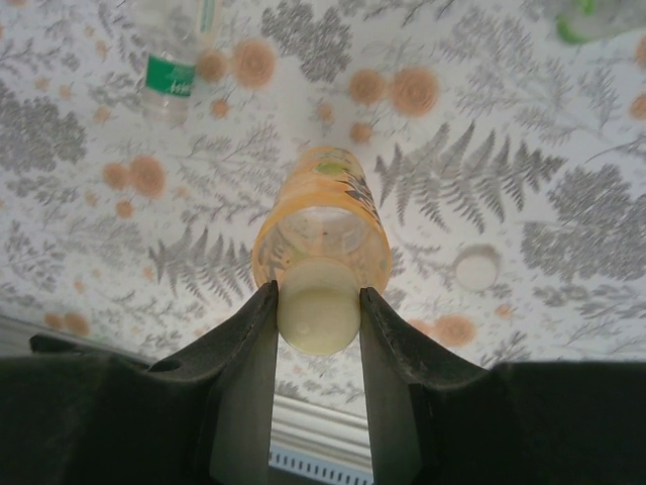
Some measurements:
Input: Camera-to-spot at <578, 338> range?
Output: 38.0 centimetres.
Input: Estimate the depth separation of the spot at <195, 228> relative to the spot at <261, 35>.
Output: 9.2 centimetres.
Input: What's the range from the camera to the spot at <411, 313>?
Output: 41.5 centimetres.
